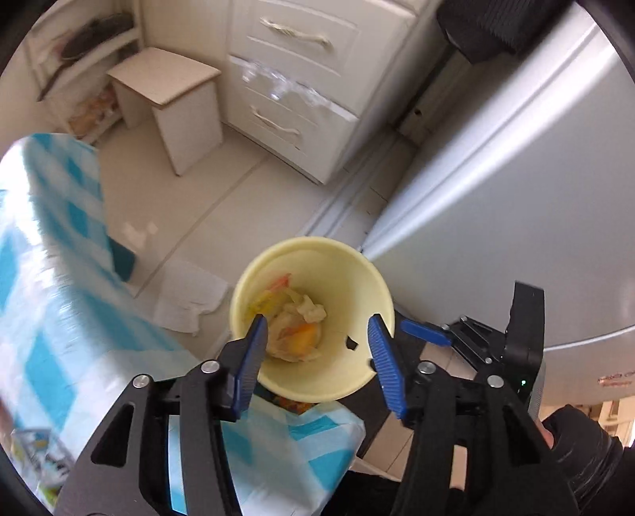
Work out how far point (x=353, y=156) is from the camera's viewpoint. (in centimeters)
73.8 centimeters

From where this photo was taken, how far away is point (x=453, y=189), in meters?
0.239 meters

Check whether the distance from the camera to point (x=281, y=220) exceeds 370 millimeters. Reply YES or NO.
YES

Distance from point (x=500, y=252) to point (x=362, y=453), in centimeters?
53.6 centimeters

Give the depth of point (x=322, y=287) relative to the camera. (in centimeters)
48.6 centimeters

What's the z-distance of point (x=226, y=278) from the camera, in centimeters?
53.1 centimeters

